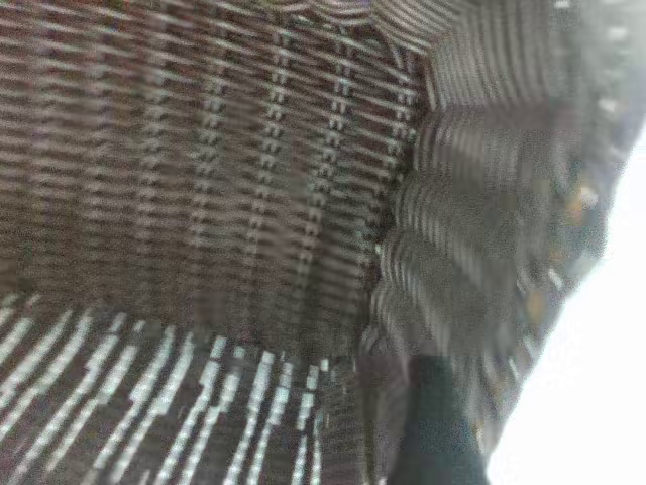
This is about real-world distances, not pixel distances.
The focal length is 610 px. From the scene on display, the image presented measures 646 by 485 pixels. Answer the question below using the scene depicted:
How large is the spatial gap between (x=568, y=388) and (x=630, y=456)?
5.2 cm

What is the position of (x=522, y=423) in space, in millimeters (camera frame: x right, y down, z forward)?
(104, 90, 316)

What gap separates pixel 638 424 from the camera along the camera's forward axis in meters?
0.31

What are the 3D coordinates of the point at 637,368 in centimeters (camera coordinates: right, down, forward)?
(15.4, 5.8, 29.9)

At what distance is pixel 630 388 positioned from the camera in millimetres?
303

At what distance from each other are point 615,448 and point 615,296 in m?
0.09

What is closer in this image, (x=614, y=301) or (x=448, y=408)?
(x=448, y=408)

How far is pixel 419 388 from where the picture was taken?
0.11m

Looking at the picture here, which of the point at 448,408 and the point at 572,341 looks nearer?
the point at 448,408

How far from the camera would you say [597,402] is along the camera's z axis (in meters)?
0.31

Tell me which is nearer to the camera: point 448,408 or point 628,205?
point 448,408

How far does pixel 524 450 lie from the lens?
31.9cm

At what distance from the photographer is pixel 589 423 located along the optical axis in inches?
12.30

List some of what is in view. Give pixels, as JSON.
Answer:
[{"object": "woven wall", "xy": [203, 152]}]

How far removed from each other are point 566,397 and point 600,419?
2.1 cm

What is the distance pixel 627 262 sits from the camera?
28.4 cm

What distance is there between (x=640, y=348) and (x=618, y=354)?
0.40 inches

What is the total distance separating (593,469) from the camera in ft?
1.05
